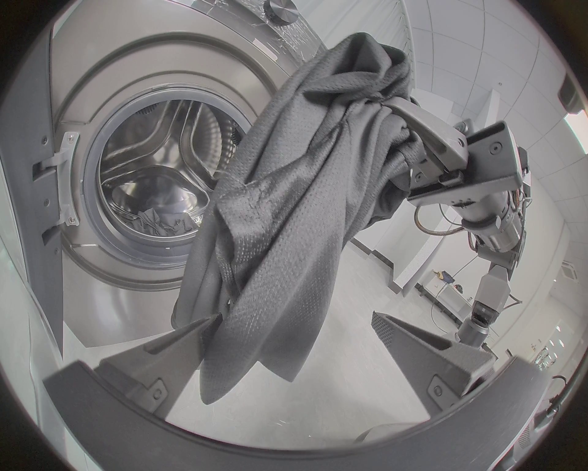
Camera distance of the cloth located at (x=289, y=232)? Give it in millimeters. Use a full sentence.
The estimated depth of the cloth located at (x=289, y=232) from the camera is 77 mm.

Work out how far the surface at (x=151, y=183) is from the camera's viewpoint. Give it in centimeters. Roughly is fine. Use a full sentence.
The distance from the camera to the surface at (x=151, y=183) is 41 cm.

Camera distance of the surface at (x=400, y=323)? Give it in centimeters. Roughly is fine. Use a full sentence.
Looking through the camera, the surface at (x=400, y=323) is about 7 cm away.

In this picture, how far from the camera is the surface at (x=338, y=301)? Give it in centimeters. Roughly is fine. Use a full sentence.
Seen from the camera, the surface at (x=338, y=301) lies at a depth of 101 cm.

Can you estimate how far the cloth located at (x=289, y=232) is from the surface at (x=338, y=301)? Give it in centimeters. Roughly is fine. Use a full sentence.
A straight line from the surface at (x=338, y=301) to the cloth located at (x=289, y=232) would be 109 cm long.

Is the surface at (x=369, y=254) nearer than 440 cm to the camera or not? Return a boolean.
true

